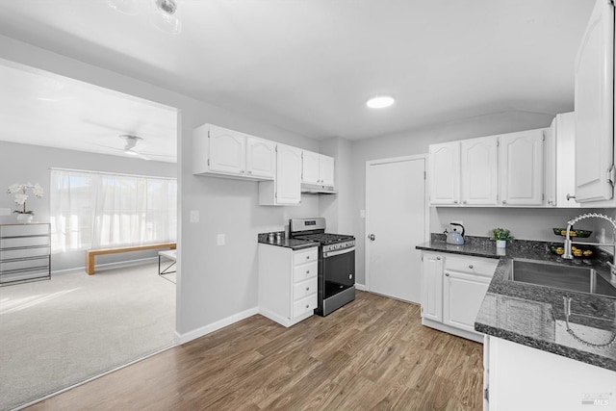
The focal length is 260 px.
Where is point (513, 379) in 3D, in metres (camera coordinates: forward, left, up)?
(0.95, -0.76, -0.65)

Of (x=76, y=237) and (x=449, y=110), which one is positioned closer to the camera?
(x=449, y=110)

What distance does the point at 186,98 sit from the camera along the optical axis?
2660 millimetres

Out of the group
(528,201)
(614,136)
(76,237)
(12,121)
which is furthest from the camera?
(76,237)

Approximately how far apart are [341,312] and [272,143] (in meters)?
2.32

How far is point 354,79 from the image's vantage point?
2275mm

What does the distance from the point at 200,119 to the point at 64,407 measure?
2.57 meters

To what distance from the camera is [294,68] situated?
83.4 inches

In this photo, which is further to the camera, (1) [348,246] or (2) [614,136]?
(1) [348,246]

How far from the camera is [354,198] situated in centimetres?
434

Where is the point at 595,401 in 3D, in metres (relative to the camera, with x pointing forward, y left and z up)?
(0.82, -0.92, -0.63)

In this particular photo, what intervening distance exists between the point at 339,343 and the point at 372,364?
0.42 metres

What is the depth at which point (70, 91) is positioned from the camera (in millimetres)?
2623

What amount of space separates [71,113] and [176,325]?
2940mm

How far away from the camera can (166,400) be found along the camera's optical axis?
1827mm

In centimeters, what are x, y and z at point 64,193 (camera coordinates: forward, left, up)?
(512, 487, 23)

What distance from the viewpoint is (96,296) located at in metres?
3.86

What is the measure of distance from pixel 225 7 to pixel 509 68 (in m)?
2.16

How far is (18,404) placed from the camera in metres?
1.76

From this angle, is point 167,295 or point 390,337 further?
point 167,295

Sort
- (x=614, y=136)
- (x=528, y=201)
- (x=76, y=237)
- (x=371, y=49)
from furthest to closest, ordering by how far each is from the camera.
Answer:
(x=76, y=237) → (x=528, y=201) → (x=371, y=49) → (x=614, y=136)

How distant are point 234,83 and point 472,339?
3.43 metres

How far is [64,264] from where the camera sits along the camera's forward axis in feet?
16.9
